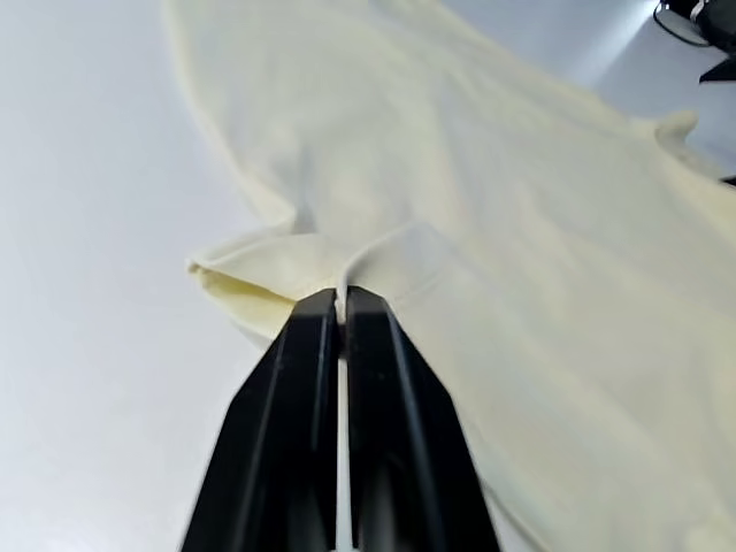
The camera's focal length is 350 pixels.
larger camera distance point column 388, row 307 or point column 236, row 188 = Point column 236, row 188
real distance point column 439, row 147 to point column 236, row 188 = 14 centimeters
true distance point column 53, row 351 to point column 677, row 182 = 41 centimeters
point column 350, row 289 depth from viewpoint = 9 centimeters
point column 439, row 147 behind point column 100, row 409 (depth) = 12 centimeters
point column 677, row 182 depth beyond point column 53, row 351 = 17 centimeters
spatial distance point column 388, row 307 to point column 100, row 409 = 10 centimeters
